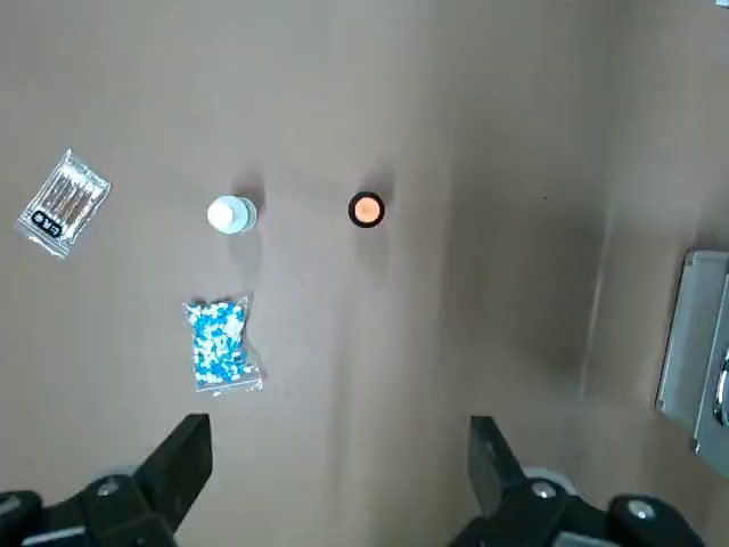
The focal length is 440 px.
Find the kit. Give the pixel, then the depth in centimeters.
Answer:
(694,342), 60.5 centimeters

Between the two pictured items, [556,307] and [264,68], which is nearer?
[264,68]

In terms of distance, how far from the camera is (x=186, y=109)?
576 mm

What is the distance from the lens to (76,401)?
62.8cm

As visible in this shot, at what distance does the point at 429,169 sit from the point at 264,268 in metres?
0.26

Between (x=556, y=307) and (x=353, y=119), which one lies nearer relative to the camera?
(x=353, y=119)

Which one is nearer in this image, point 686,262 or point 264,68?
point 264,68

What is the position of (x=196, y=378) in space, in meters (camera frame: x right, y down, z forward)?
(-0.242, 0.141, 0.628)

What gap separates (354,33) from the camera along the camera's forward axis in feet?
1.88

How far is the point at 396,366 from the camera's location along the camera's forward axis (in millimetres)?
640

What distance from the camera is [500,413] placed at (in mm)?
658

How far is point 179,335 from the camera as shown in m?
0.62

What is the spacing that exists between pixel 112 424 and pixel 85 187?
0.34 m

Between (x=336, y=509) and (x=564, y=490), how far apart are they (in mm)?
653

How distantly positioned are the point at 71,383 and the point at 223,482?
26.1 centimetres

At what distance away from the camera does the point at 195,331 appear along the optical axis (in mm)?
606

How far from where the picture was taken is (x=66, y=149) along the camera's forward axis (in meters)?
0.58

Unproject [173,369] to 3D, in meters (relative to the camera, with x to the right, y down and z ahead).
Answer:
(-0.274, 0.128, 0.626)
